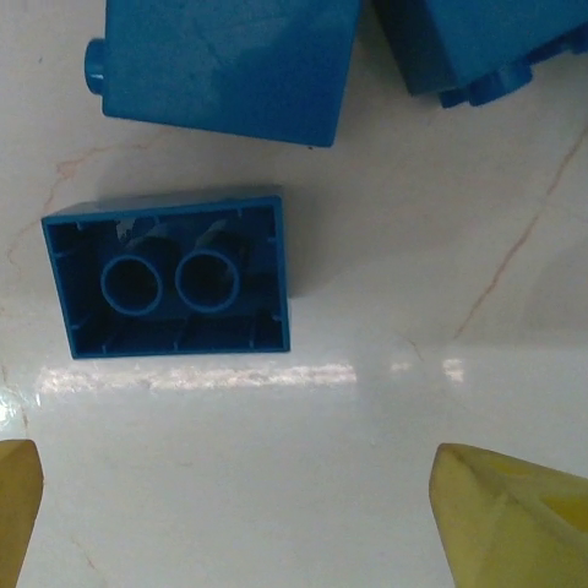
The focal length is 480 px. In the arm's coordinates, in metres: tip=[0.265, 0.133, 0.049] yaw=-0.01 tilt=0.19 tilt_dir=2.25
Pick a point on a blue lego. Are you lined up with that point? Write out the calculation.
Blue lego: pixel (172, 275)
Where the gripper would land: (253, 378)
Offset right in the image ≈ -0.016 m
Offset up in the image ≈ 0.032 m
Image right, in the arm's axes = (cos(yaw), sin(yaw)) = (cos(-0.01), sin(-0.01)) = (1.000, -0.010)
Image up, in the arm's axes = (-sin(yaw), cos(yaw)) = (0.010, 1.000)
Move = offset right * image right + offset up * image up = -0.016 * (1.000, -0.010) + 0.032 * (0.010, 1.000) = (-0.016, 0.032) m
Goal = tip + move = (0.265, 0.133) + (-0.016, 0.032) = (0.249, 0.165) m
Distance to move = sqrt((-0.016)^2 + 0.032^2) = 0.036 m
Lined up (within 0.02 m)? 0.036 >= 0.02, so no
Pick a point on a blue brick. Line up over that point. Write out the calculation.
Blue brick: pixel (471, 52)
Where the gripper would land: (253, 378)
Offset right in the image ≈ 0.033 m
Offset up in the image ≈ 0.072 m
Image right, in the arm's axes = (cos(yaw), sin(yaw)) = (cos(-0.01), sin(-0.01)) = (1.000, -0.010)
Image up, in the arm's axes = (-sin(yaw), cos(yaw)) = (0.010, 1.000)
Move = offset right * image right + offset up * image up = 0.033 * (1.000, -0.010) + 0.072 * (0.010, 1.000) = (0.034, 0.072) m
Goal = tip + move = (0.265, 0.133) + (0.034, 0.072) = (0.299, 0.205) m
Distance to move = sqrt(0.034^2 + 0.072^2) = 0.080 m
Lined up already (within 0.02 m)? 0.080 >= 0.02, so no
